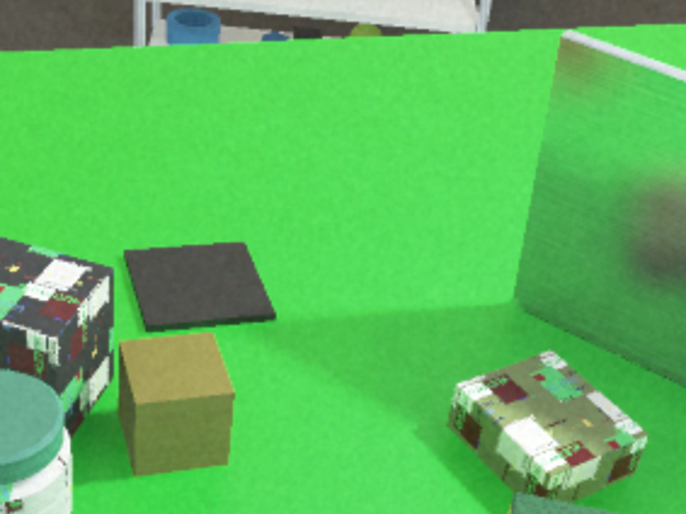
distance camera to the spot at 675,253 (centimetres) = 66.7
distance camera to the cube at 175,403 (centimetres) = 58.2
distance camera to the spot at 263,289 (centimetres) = 73.7
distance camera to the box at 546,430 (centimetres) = 62.3
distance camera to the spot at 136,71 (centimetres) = 96.9
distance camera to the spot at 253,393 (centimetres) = 66.5
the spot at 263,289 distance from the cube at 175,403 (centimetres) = 16.6
